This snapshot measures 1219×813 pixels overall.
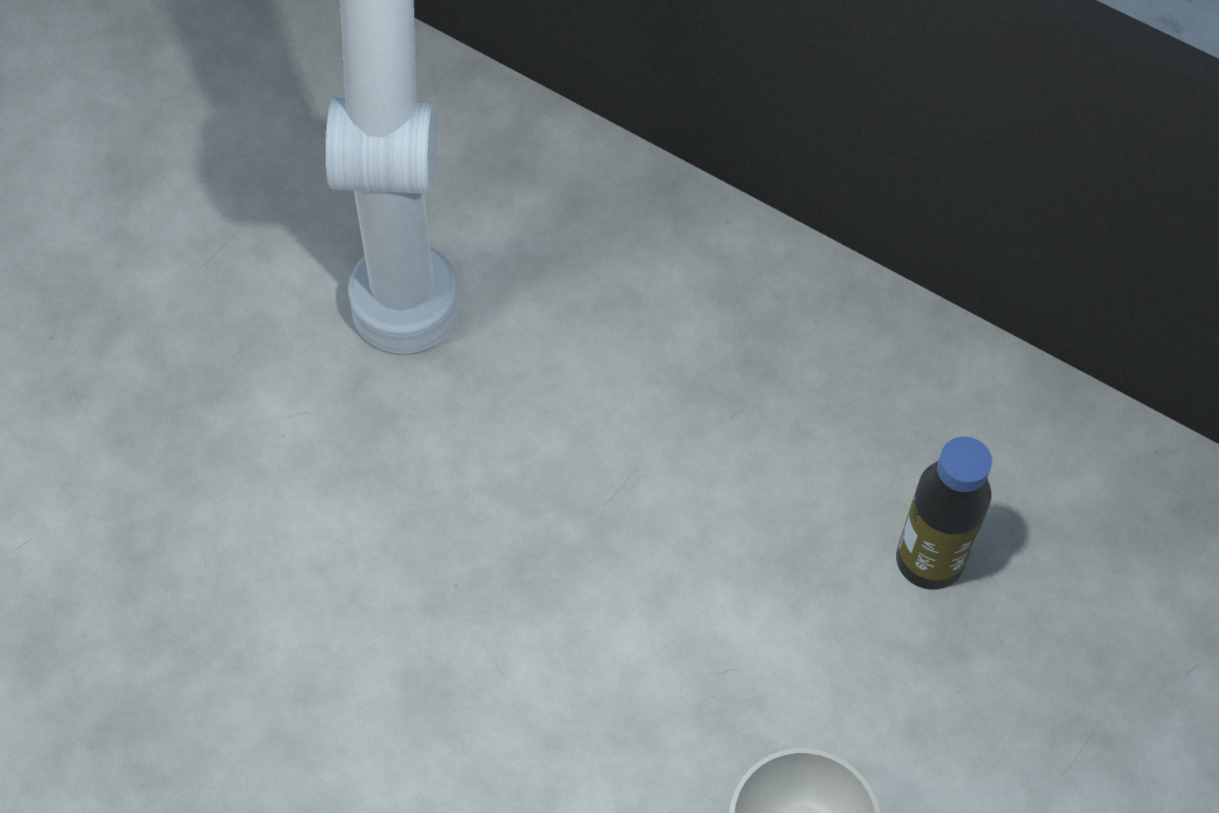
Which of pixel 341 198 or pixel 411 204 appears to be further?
pixel 341 198

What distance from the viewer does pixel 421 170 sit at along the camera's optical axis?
1.20m

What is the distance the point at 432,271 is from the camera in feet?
4.43

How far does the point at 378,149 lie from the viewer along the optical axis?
1.20 metres

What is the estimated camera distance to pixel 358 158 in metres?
1.20

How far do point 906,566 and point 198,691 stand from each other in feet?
1.47

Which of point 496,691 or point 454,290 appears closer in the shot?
point 496,691

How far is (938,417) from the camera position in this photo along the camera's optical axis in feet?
4.44

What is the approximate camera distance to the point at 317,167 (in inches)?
56.93

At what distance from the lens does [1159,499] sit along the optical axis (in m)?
1.33

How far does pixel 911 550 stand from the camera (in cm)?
126.5

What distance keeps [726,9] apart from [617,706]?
44.4cm

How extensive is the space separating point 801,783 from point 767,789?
22mm

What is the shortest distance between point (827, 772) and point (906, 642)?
109 millimetres

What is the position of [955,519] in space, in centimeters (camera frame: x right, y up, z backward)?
(20.5, -6.7, -120.7)

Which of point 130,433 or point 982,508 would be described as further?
point 130,433

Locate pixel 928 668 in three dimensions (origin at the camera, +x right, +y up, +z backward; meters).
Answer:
(0.198, -0.163, -1.268)
